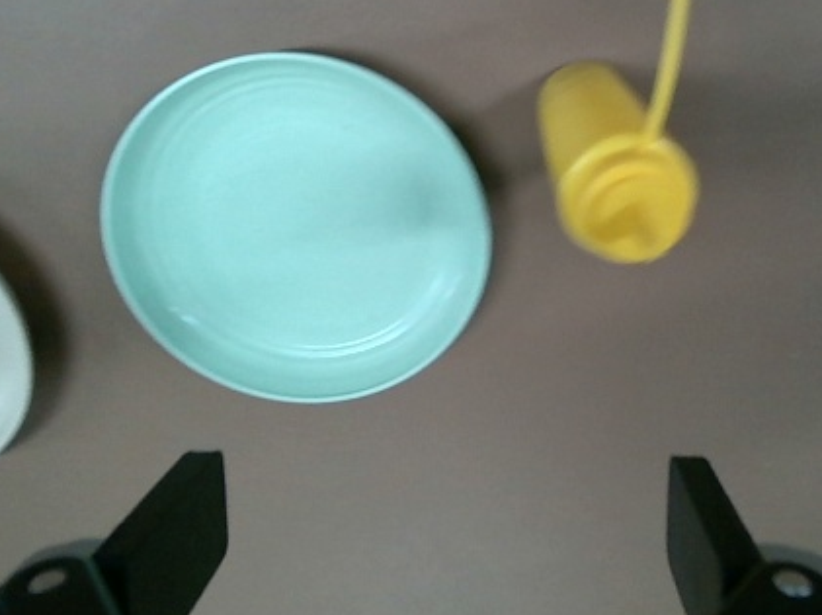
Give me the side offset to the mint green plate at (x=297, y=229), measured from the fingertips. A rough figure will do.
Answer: 100 mm left.
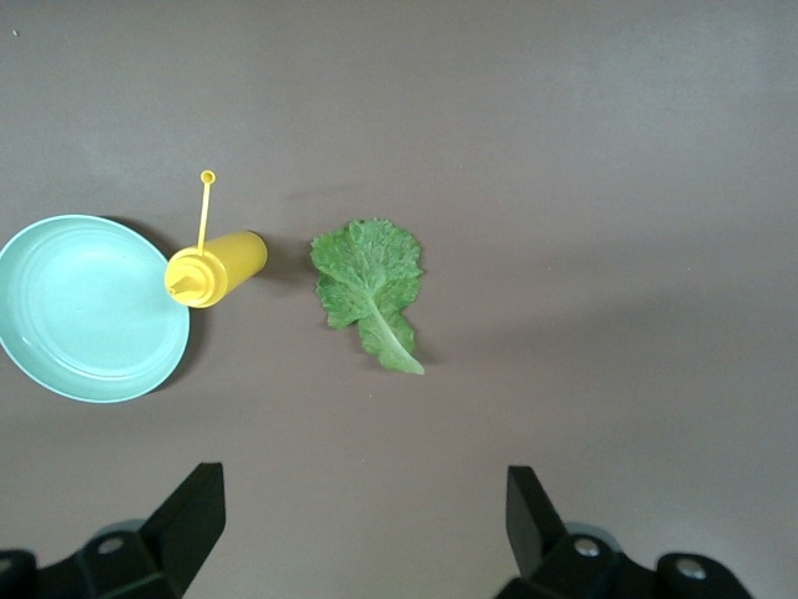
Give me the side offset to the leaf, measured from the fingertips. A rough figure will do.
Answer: 22 mm left.
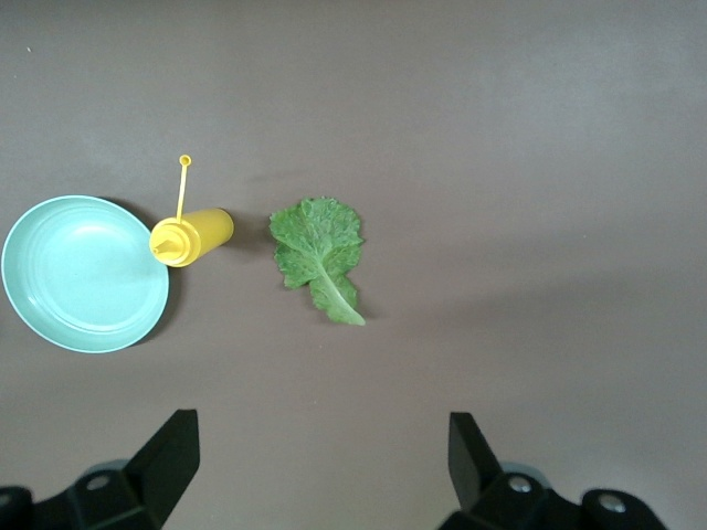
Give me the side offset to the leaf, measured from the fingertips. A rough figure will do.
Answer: 37 mm left.
